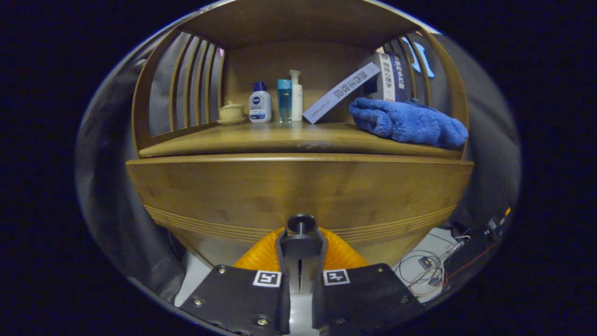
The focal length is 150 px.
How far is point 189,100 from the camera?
253 mm

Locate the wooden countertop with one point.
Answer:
(280,135)

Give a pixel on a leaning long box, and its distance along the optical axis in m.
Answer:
[340,93], 0.282 m

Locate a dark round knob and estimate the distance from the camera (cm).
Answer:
(301,222), 13.5 cm

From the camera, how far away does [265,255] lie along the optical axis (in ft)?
0.293

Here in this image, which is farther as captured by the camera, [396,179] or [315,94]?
[315,94]

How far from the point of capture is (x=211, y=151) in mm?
129

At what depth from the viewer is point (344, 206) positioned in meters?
0.135

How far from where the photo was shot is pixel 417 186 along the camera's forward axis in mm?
133

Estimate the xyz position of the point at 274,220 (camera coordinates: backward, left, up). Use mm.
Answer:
(-139, 26, -52)

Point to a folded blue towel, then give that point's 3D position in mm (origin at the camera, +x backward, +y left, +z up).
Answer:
(408, 122), at (-141, -127, 71)

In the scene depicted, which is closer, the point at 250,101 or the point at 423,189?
the point at 423,189

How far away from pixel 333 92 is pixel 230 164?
28.6cm

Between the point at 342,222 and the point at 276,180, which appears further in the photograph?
the point at 342,222

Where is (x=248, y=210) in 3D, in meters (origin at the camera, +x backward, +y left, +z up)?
(-0.133, 0.050, -0.039)

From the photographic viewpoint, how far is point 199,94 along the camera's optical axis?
28.5 cm

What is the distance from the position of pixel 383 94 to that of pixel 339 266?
0.384 m

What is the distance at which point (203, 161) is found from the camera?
0.369 feet

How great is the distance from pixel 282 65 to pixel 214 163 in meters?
0.473

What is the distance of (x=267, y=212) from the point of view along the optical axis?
0.441 feet

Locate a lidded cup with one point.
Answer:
[231,112]

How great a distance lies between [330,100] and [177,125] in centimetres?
35.4
